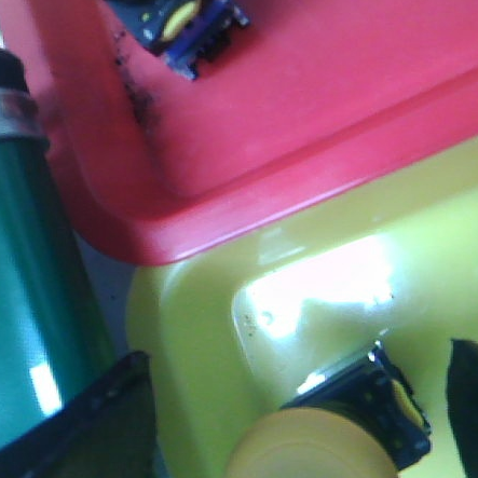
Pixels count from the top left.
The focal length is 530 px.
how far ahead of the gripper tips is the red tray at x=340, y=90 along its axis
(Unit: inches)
4 in ahead.

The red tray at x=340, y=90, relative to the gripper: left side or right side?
Hmm, right.

